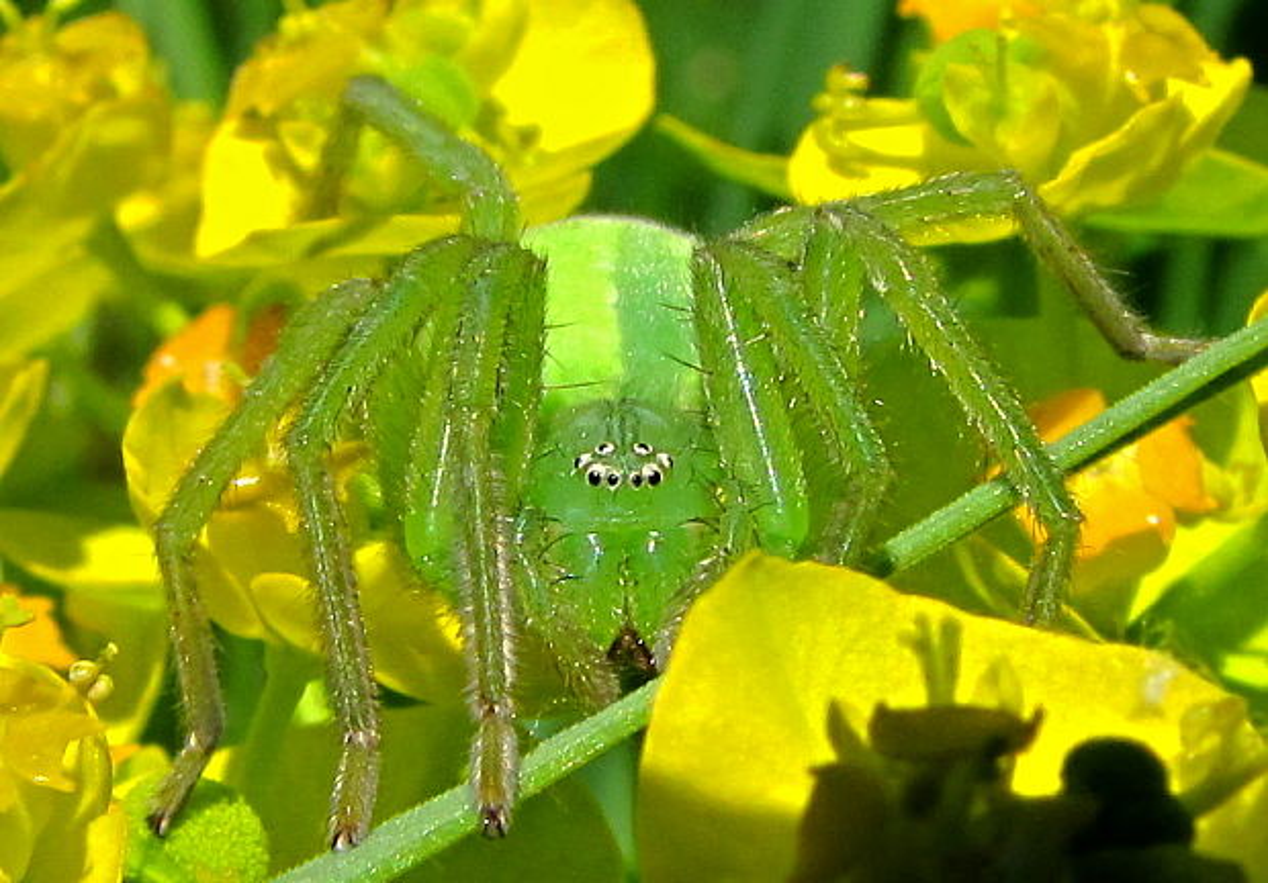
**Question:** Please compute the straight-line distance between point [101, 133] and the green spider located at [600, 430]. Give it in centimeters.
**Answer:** 2.5

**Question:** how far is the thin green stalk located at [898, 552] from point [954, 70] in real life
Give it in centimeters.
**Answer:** 2.9

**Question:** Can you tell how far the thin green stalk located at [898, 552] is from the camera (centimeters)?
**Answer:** 8.5

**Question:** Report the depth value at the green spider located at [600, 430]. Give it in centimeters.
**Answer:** 9.9

